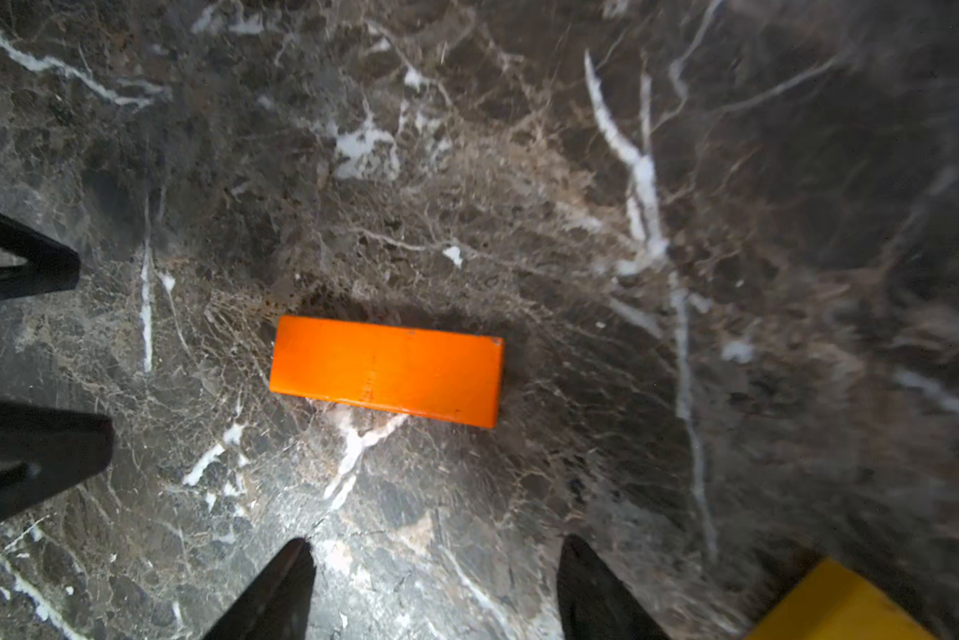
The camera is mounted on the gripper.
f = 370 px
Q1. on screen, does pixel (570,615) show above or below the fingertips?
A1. Below

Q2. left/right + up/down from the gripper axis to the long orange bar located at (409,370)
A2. 8 mm left, 19 mm up

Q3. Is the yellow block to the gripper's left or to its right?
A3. Right

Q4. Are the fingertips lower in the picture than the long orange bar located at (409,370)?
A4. Yes

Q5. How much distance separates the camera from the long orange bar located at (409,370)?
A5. 134 mm

